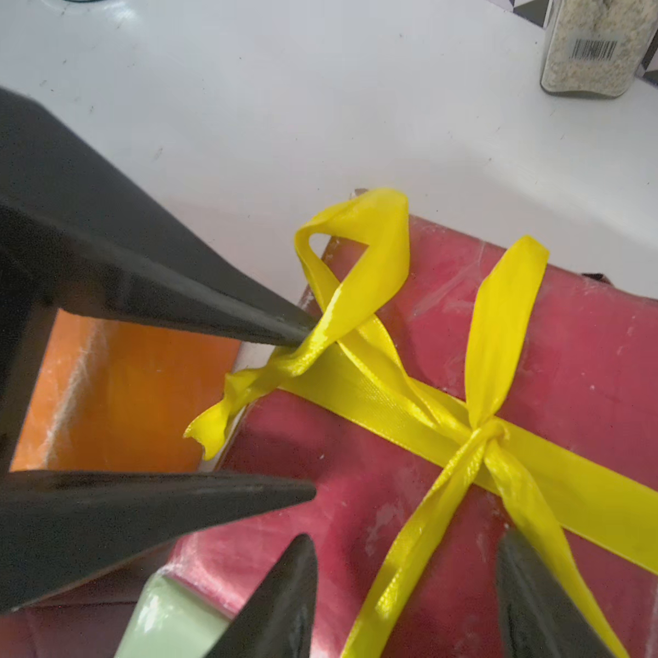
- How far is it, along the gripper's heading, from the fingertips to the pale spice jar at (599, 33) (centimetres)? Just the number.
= 19.5
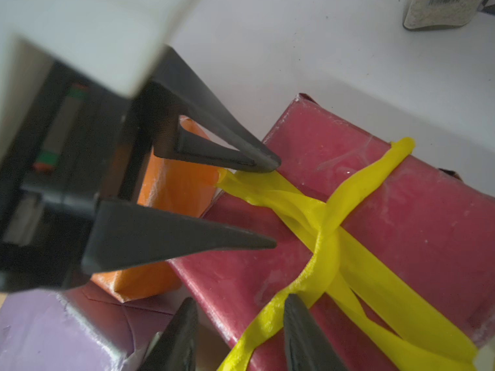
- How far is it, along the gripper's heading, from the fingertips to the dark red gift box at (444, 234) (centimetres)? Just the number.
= 2.0
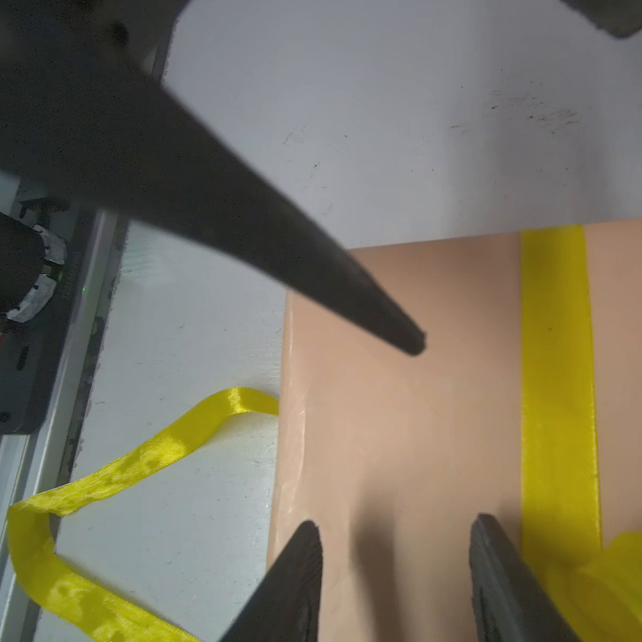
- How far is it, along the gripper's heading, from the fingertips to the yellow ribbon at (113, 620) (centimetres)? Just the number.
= 3.8
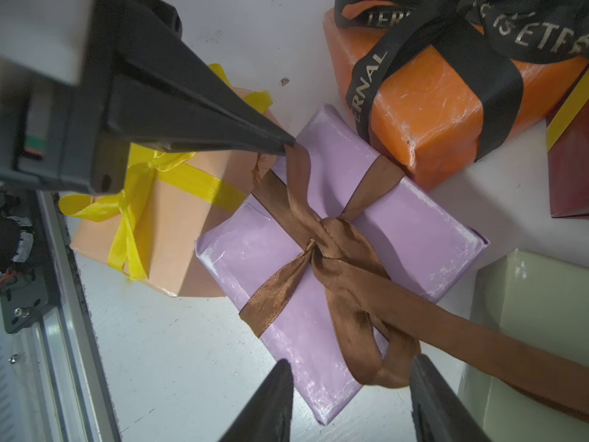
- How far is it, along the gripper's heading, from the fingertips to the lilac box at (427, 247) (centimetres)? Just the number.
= 6.7
